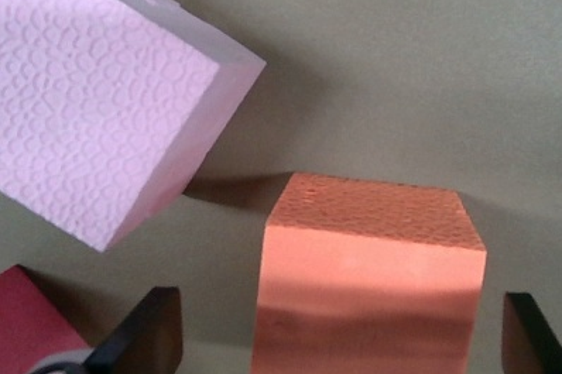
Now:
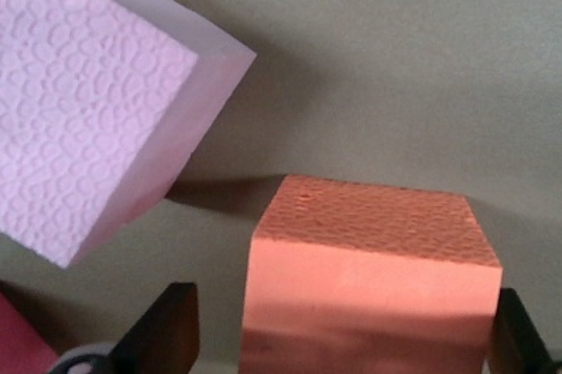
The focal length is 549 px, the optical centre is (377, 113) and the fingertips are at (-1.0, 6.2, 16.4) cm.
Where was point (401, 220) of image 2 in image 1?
[398, 211]
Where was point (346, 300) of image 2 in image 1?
[349, 280]
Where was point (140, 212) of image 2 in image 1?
[164, 204]
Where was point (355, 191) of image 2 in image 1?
[356, 186]
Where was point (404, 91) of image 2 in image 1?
[401, 95]
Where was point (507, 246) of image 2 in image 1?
[496, 237]
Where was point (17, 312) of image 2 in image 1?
[46, 299]
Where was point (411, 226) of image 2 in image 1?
[407, 216]
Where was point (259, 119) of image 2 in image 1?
[268, 122]
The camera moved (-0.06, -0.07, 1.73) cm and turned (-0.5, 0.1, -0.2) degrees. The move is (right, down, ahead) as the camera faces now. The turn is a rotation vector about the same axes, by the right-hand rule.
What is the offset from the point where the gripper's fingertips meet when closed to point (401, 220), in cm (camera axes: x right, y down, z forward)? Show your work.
Match in image 1: (398, 211)
Lens distortion: small
With the camera's turn undone = (398, 211) rotated by (0.5, -0.1, 0.2) degrees = (397, 206)
Shift in y = 206 - 220 = -14 px
Pixels from centre = 206 - 113 = 93 px
Depth = (focal length * move down - pixels from centre * move ahead) / shift = (549 * (-0.07) - 93 * 1.73) / (-14) = (-38.43 - 160.89) / (-14) = -199.32 / (-14) = 14.2 cm
Right of the camera = (x - centre x) * depth / focal length = (401 - 377) * 14.2 / 549 = 0.6 cm
Down from the camera = (y - centre y) * depth / focal length = (220 - 113) * 14.2 / 549 = 2.8 cm
Offset = (right, down, depth) - fingertips = (0.6, 2.8, 14.2) - (-1.0, 6.2, 16.4) = (1.6, -3.4, -2.2) cm
Is that point where the fingertips would close? no
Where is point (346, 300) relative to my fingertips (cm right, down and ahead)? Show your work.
Match in image 1: (349, 280)
Lens distortion: small
With the camera's turn undone = (349, 280) rotated by (0.5, -0.1, 0.2) degrees = (348, 275)
Shift in y = 275 - 300 = -25 px
Pixels from centre = 275 - 113 = 162 px
Depth = (focal length * move down - pixels from centre * move ahead) / shift = (549 * (-0.07) - 162 * 1.73) / (-25) = (-38.43 - 280.26) / (-25) = -318.69 / (-25) = 12.7 cm
Right of the camera = (x - centre x) * depth / focal length = (346 - 377) * 12.7 / 549 = -0.7 cm
Down from the camera = (y - centre y) * depth / focal length = (300 - 113) * 12.7 / 549 = 4.3 cm
Offset = (right, down, depth) - fingertips = (-0.7, 4.3, 12.7) - (-1.0, 6.2, 16.4) = (0.3, -1.9, -3.7) cm
Is that point where the fingertips would close? no
